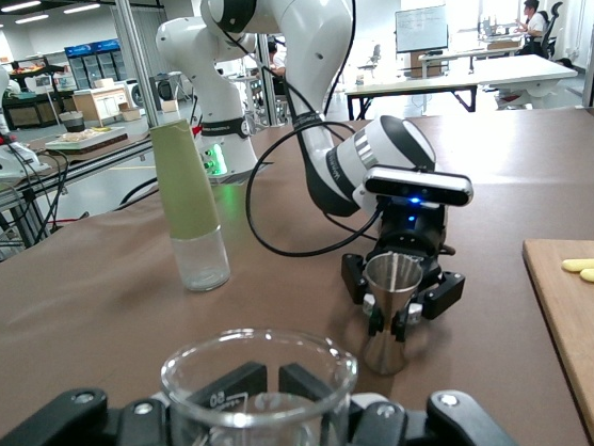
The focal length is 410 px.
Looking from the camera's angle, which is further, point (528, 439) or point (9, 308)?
point (9, 308)

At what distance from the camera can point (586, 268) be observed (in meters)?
0.474

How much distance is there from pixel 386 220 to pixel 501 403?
7.81 inches

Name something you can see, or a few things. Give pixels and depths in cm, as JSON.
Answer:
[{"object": "jigger", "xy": [392, 308], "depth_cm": 35.5}]

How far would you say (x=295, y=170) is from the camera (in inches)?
43.61

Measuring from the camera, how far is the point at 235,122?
1.069m

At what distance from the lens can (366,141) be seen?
47.6 centimetres

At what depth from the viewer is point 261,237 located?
0.735 meters

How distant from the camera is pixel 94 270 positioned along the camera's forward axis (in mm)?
692

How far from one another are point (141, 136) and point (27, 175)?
659mm

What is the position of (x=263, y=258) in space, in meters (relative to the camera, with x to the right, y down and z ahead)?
(-0.052, 0.057, 0.661)

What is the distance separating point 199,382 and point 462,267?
506 millimetres

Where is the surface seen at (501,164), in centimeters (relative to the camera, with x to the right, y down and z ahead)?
(47.4, -13.5, 94.2)

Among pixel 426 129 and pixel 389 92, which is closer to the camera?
pixel 426 129

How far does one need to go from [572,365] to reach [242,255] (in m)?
0.468

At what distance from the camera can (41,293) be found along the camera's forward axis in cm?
64.1

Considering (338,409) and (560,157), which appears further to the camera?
(560,157)

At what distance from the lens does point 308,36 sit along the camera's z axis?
0.550 metres
